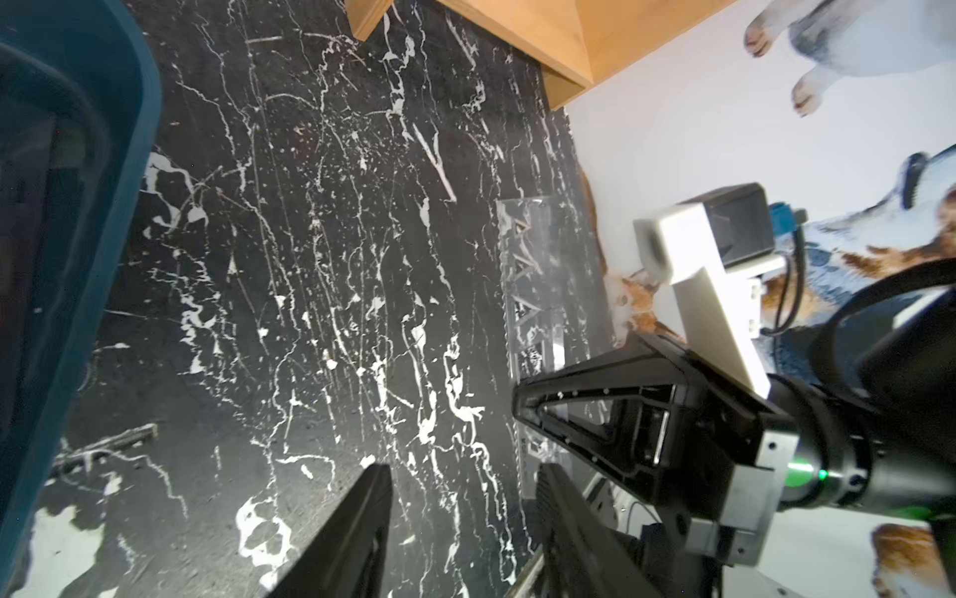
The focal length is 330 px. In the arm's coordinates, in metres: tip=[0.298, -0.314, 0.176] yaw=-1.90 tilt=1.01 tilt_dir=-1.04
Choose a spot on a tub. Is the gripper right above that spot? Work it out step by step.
Tub: at (103, 155)
Going straight down, the gripper lands at: (276, 424)
Offset right in the image ~ -0.095 m
Offset up in the image ~ 0.129 m
Image right, in the arm's axes = (cos(yaw), sin(yaw)) = (cos(-1.90), sin(-1.90)) = (-0.323, -0.946)
Image up, in the arm's axes = (-sin(yaw), cos(yaw)) = (0.946, -0.323)
Move = offset right * image right + offset up * image up = -0.095 * (-0.323, -0.946) + 0.129 * (0.946, -0.323) = (0.153, 0.048) m
New position = tip + move = (0.298, -0.314) + (0.153, 0.048) = (0.451, -0.266) m
Distance to move = sqrt(0.153**2 + 0.048**2) = 0.160 m
Lined up (within 0.02 m)? 0.160 >= 0.02, so no
